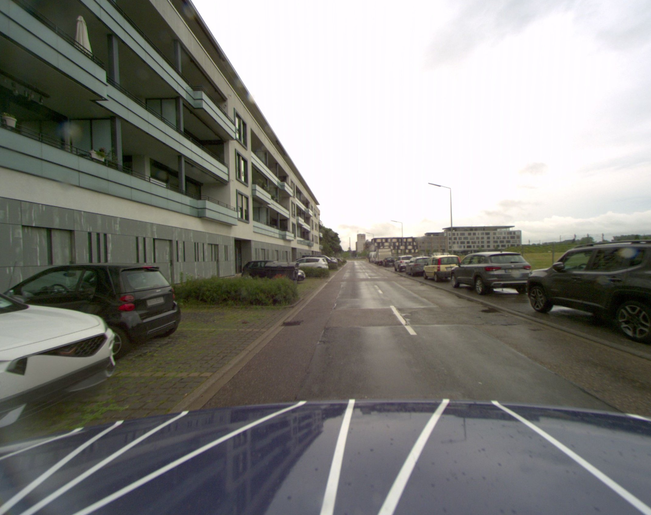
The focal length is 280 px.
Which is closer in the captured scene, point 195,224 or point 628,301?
point 628,301

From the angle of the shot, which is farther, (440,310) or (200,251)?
(200,251)

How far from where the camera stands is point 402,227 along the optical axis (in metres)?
56.2

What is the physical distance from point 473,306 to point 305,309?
5.65 meters

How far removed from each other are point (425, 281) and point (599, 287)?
12.8m

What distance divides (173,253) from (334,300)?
10425 mm

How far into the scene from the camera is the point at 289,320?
825cm

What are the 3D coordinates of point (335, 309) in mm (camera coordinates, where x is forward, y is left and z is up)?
(8968, -373, -1680)

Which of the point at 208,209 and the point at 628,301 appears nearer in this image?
the point at 628,301

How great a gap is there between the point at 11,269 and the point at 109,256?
10.9ft

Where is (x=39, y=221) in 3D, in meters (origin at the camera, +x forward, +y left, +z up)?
(9.91, 9.10, 1.13)

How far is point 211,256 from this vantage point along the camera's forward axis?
20.7 metres

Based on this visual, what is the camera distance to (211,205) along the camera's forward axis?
19453mm

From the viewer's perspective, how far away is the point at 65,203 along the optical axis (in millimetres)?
10751

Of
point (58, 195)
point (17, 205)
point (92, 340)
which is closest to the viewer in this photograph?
point (92, 340)

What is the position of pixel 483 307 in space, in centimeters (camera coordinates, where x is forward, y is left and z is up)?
(840, -507, -159)

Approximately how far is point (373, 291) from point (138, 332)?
965 centimetres

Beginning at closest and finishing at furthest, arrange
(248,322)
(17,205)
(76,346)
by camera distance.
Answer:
1. (76,346)
2. (248,322)
3. (17,205)

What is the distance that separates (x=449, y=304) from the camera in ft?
30.1

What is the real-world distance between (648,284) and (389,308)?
5.85 meters

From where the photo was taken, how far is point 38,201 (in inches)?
390

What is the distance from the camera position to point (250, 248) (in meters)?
28.3

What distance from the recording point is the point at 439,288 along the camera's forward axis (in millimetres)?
13559
